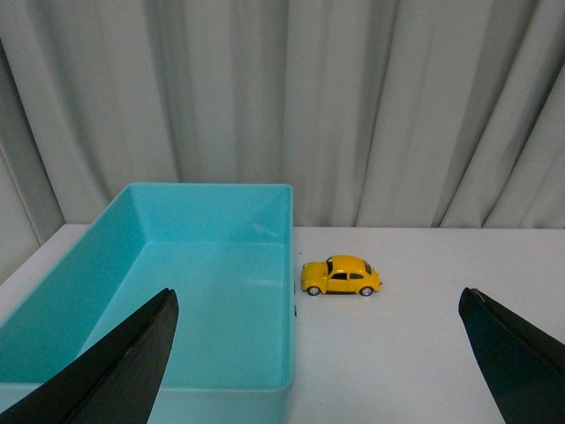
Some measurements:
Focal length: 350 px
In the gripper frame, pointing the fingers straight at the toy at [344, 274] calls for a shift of 7.2 cm right and 22.0 cm down.
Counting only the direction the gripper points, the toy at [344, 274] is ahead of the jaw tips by 27.7 cm.
